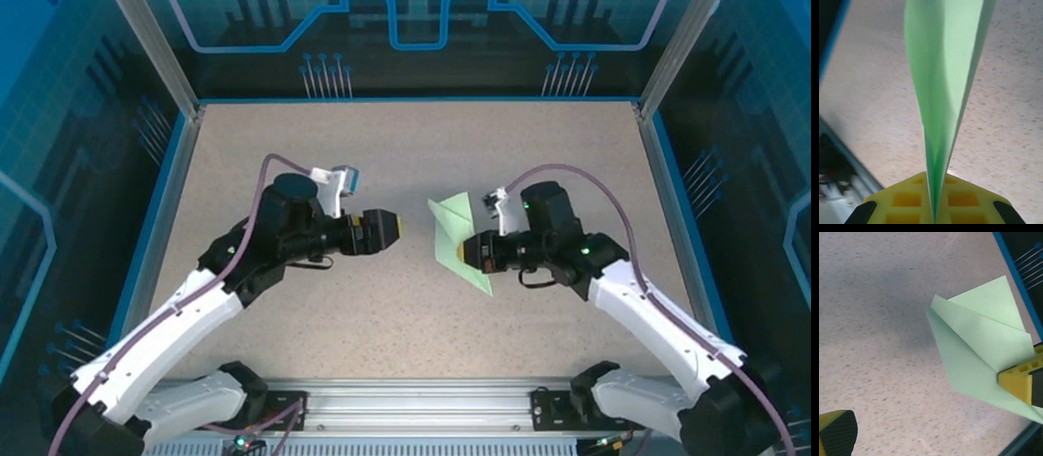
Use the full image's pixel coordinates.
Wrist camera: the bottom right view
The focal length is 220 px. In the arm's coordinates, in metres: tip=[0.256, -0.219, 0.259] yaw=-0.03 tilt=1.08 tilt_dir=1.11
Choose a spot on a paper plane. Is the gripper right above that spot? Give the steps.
Paper plane: pixel (979, 348)
Spot straight below the gripper: (829, 435)
Error right in the picture ≈ 0.086 m
Error up in the picture ≈ 0.081 m
Picture right, in the arm's axes = (cos(yaw), sin(yaw)) = (cos(-0.03), sin(-0.03)) = (1.000, -0.030)
Picture up, in the arm's axes = (-sin(yaw), cos(yaw)) = (0.030, 1.000)
Move = error right × picture right + error up × picture up = 0.086 × (1.000, -0.030) + 0.081 × (0.030, 1.000) = (0.088, 0.078) m
New position = tip + move = (0.256, -0.219) + (0.088, 0.078) = (0.344, -0.141) m
Length of the move = √(0.088² + 0.078²) = 0.118 m
Lined up (within 0.02 m)? 0.118 ≥ 0.02, so no
